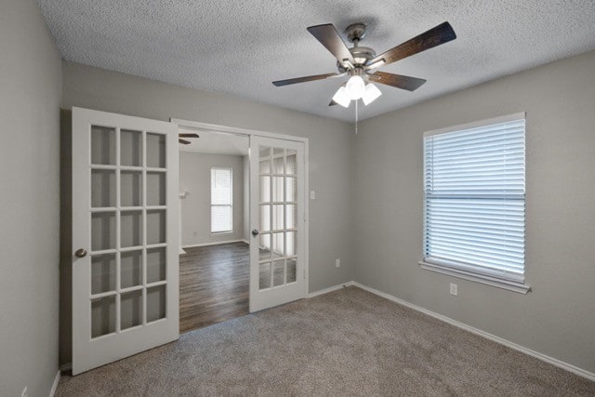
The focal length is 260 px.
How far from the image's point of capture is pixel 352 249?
4012 mm

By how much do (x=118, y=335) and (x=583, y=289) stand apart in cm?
375

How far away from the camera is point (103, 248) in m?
2.19

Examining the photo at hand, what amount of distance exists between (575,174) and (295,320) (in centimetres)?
283

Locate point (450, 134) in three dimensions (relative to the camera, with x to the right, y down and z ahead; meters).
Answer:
(1.65, -0.69, 2.84)

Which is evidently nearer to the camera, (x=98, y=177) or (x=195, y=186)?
(x=98, y=177)

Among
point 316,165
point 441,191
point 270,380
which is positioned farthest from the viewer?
point 316,165

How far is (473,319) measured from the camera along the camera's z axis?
267 cm

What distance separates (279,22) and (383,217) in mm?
2648

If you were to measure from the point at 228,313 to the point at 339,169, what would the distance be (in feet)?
7.94

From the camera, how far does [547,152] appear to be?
221 cm

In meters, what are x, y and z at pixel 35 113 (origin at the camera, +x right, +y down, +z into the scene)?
(-1.53, -0.49, 1.54)

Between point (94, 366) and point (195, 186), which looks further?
point (195, 186)

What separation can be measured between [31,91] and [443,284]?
3762 millimetres

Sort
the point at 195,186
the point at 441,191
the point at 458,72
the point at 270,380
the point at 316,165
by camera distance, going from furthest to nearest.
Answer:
the point at 195,186 → the point at 316,165 → the point at 441,191 → the point at 458,72 → the point at 270,380

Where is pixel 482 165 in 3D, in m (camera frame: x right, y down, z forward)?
(1.81, -0.32, 2.59)

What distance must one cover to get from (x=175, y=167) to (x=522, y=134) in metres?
3.17

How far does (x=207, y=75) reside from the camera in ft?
7.94

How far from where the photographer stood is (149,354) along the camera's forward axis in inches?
90.3

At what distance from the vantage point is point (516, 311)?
2.38 metres

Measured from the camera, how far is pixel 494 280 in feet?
8.21

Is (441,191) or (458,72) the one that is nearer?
(458,72)

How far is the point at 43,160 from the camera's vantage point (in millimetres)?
1663
